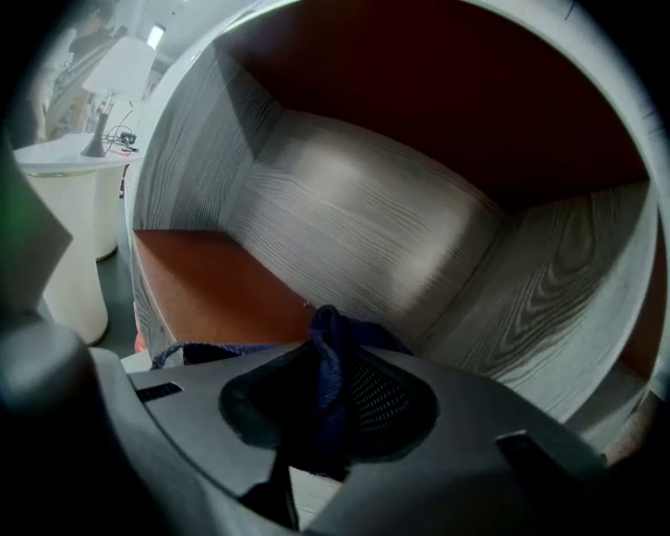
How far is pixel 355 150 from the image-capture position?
0.147 metres

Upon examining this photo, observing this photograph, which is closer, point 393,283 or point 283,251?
point 393,283

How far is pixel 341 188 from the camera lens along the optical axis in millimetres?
158

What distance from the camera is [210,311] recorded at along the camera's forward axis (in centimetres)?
10.1

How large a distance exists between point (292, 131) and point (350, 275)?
0.650 feet

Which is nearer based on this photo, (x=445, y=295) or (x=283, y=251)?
(x=445, y=295)

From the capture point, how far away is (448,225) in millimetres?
130

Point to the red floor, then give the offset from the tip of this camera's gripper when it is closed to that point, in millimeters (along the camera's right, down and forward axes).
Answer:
(209, 289), offset (-101, -32, 10)

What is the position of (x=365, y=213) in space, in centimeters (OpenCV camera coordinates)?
(3.3, -5.3, 15.4)

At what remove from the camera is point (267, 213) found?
190 millimetres

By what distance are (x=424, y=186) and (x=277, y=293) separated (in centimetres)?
18.8

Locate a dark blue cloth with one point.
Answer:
(330, 350)

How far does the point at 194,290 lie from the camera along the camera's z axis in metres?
0.105

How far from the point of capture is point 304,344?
0.096m

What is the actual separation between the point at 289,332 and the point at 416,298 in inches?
5.00

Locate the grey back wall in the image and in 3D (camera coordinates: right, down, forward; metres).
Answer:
(366,221), at (0.034, -0.045, 0.154)

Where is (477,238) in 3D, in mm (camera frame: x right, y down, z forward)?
(141, -27, 122)

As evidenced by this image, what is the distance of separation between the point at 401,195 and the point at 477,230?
0.085 metres

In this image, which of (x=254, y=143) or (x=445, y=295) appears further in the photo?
(x=254, y=143)

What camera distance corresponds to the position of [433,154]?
0.116 m
